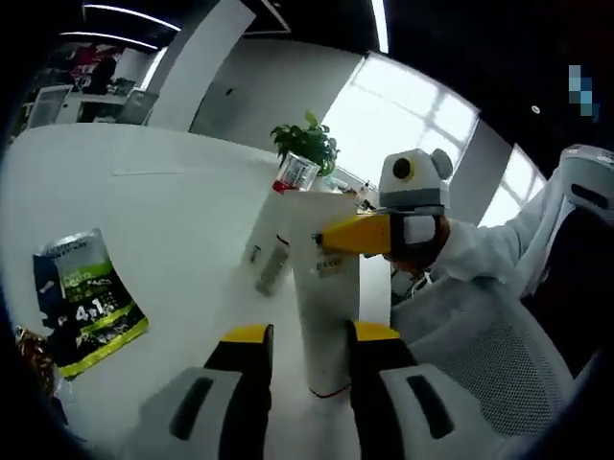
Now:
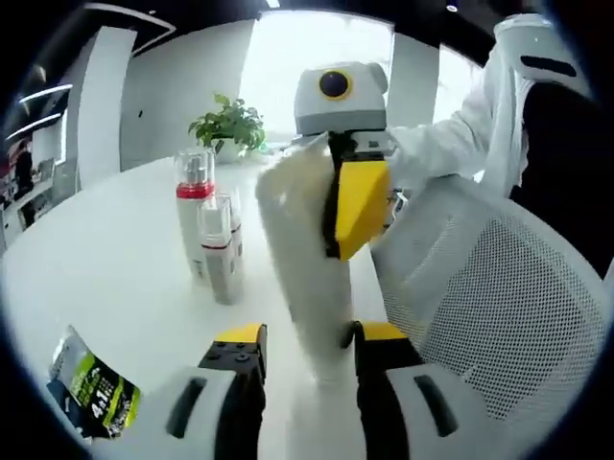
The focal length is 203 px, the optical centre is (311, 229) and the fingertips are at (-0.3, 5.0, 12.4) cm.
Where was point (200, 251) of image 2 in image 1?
[271, 240]
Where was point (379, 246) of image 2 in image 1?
[396, 309]
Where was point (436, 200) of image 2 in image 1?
[459, 288]
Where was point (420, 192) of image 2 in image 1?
[448, 278]
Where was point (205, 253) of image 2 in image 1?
[276, 244]
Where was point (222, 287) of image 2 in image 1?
[270, 278]
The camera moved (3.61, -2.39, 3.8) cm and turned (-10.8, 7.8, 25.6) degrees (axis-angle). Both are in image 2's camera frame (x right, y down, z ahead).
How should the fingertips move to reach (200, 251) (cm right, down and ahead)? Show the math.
Match in image 1: (271, 240)
Lens distortion: too large to triangulate
Estimated depth: about 19.9 cm
Right of the camera: about -12.2 cm
Down from the camera: about 2.4 cm
From the fingertips = (right, down, depth) - fingertips = (-12.2, 2.4, 19.9) - (-0.3, 5.0, 12.4) = (-11.9, -2.6, 7.5) cm
Between the fingers? no
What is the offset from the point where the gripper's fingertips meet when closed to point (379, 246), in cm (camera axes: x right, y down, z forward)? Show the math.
Match in image 1: (396, 309)
Lens distortion: too large to triangulate
Estimated depth: about 33.7 cm
Right of the camera: about 11.8 cm
Down from the camera: about 2.9 cm
From the fingertips = (right, down, depth) - fingertips = (11.8, 2.9, 33.7) - (-0.3, 5.0, 12.4) = (12.1, -2.1, 21.3) cm
Between the fingers? no
